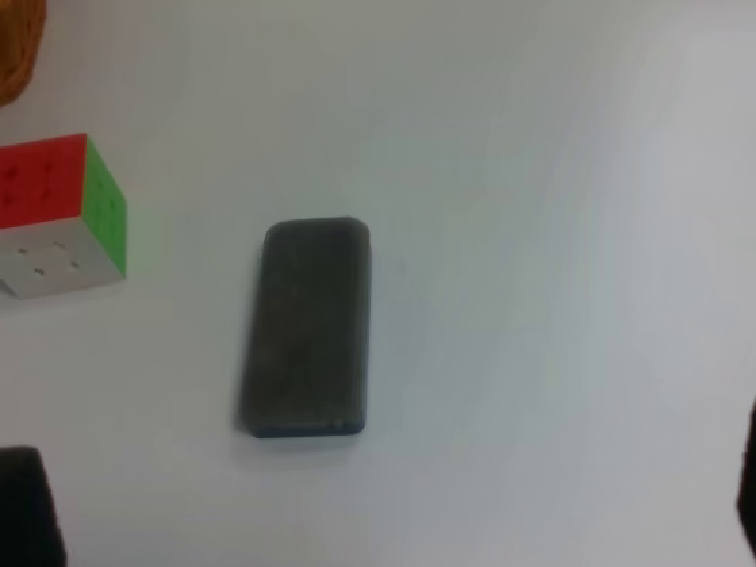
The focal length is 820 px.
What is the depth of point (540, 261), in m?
0.363
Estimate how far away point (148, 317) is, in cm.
35.5
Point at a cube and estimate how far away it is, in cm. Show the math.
Pixel: (61, 198)
Opposite edges: (63, 137), (63, 291)
Size in the image = 291 - 137 = 154 px
Actual size ≈ 6.6 cm
Depth = focal length · actual size / size in the image = 820 · 6.6 / 154 = 35.1 cm
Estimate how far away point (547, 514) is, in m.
0.294
